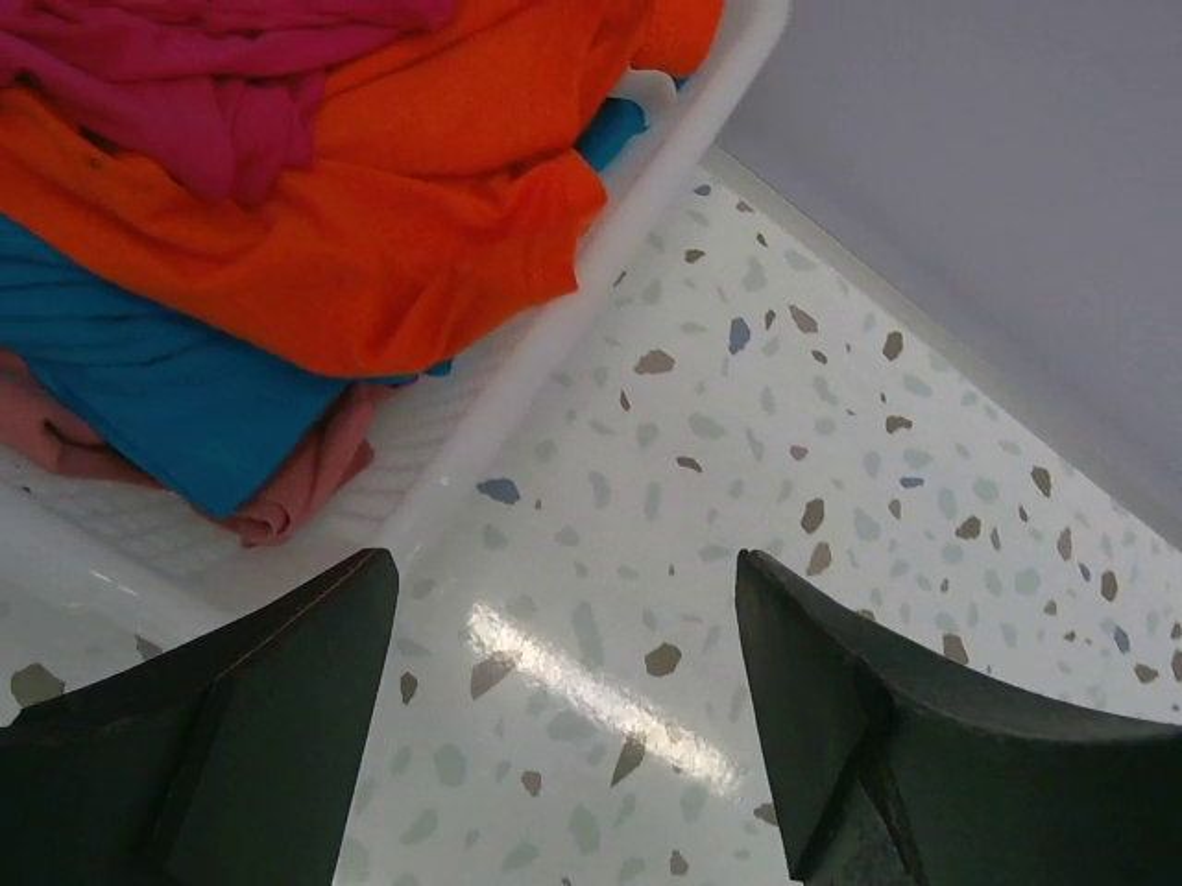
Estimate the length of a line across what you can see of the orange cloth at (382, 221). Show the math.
Actual span ≈ 11.4 cm
Endpoints: (352, 64), (412, 372)
Span in the image = sqrt((412 - 352)^2 + (372 - 64)^2) = 314 px
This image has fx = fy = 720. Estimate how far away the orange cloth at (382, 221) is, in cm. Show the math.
Distance from the camera = focal length * actual span / span in the image = 720 * 11.4 / 314 = 26.1 cm
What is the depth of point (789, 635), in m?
0.11
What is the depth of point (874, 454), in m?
0.40
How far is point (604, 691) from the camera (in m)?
0.33
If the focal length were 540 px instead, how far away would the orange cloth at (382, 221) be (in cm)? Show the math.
Distance from the camera = focal length * actual span / span in the image = 540 * 11.4 / 314 = 19.6 cm
